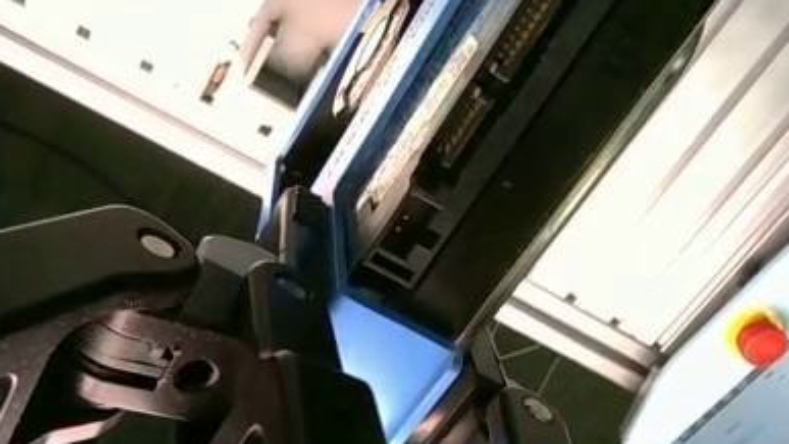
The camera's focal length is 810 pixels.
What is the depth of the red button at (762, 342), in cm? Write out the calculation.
Physical span: about 3.1 cm
Endpoints: (744, 325), (779, 359)
Span in the image = sqrt((779 - 744)^2 + (359 - 325)^2) = 49 px
Distance from the camera = focal length * physical span / span in the image = 810 * 3.1 / 49 = 51.2 cm
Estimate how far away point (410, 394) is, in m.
0.139
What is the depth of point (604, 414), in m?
1.642
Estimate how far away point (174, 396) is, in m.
0.112
